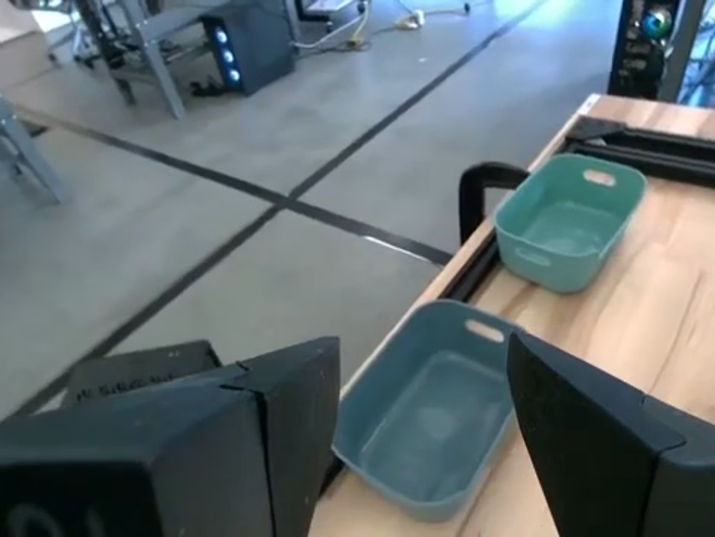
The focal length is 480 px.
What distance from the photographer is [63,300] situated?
2.023 m

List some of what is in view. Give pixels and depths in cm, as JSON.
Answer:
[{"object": "blue-grey bin", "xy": [426, 410], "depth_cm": 38.8}]

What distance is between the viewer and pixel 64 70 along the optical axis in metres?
4.545

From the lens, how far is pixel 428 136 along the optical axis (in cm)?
244.2

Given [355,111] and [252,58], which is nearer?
[355,111]

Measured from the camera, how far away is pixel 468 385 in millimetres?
398

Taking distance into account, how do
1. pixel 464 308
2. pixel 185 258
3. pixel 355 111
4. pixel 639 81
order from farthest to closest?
pixel 355 111 → pixel 639 81 → pixel 185 258 → pixel 464 308

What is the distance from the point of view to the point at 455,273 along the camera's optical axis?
0.484m

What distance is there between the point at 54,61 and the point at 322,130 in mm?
3659

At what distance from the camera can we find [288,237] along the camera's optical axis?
203.3 cm

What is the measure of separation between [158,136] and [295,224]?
1.506 meters

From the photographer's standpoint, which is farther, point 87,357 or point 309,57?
point 309,57

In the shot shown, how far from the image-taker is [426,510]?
29.8 centimetres

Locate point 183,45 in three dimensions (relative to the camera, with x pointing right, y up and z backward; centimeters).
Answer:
(-118.7, 152.8, -336.1)

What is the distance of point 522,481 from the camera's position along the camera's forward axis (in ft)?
1.104

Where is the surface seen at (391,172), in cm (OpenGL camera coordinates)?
(15.9, 44.8, -225.5)

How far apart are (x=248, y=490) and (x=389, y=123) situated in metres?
2.691

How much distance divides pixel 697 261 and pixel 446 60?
2986mm
